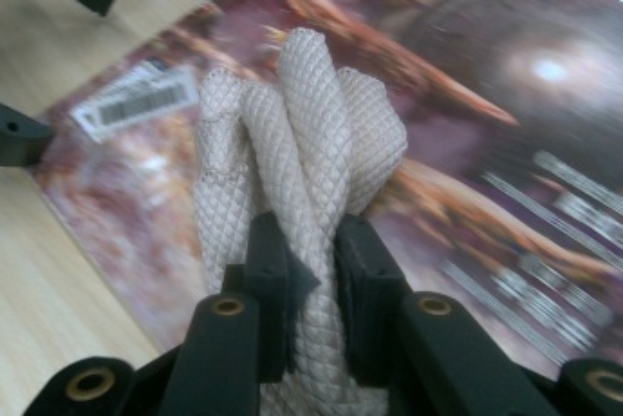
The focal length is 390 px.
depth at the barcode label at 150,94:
14 centimeters
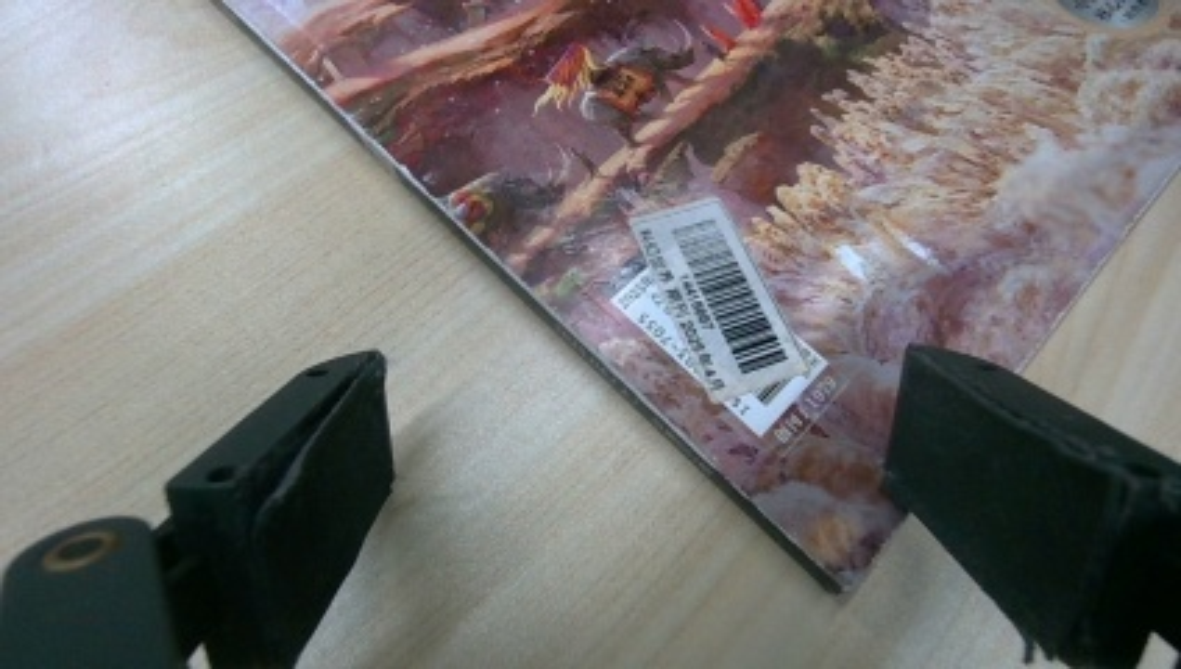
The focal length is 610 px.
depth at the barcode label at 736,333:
11 centimeters
